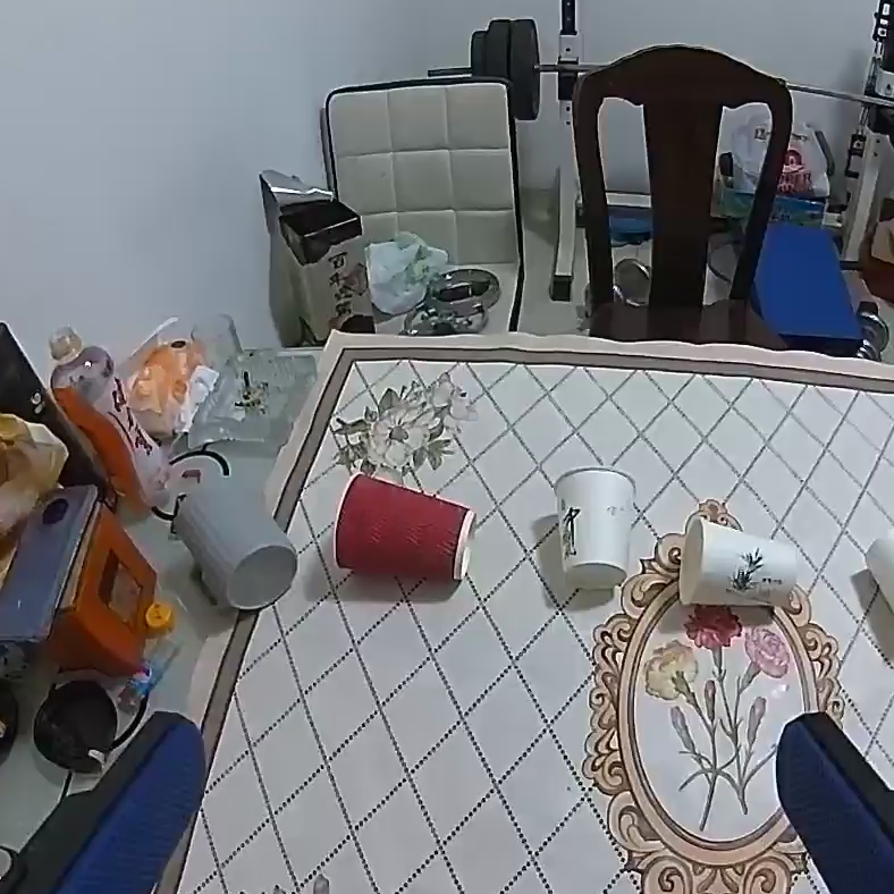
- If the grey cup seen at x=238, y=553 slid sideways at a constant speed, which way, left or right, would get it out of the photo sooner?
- Left.
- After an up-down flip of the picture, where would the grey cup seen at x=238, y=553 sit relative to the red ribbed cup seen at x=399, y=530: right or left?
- Left.
